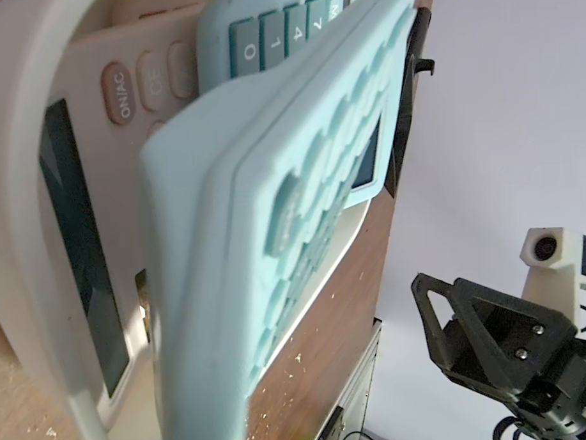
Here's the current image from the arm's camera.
Question: Please tell me the depth of the spot at pixel (578, 277) as seen from the camera.
a. 39.4cm
b. 24.7cm
c. 15.5cm
d. 9.8cm
Answer: a

Question: Identify whichever of the spot at pixel (176, 67) and the spot at pixel (546, 112) lies farther from the camera.
a. the spot at pixel (176, 67)
b. the spot at pixel (546, 112)
Answer: b

Question: Find the real distance, not the image one, between the spot at pixel (400, 32) and the spot at pixel (546, 112).
a. 62.8cm
b. 12.9cm
c. 37.1cm
d. 21.9cm
Answer: a

Question: How do the spot at pixel (25, 288) and the spot at pixel (535, 75) compare, which is closer to the camera?
a. the spot at pixel (535, 75)
b. the spot at pixel (25, 288)
Answer: b

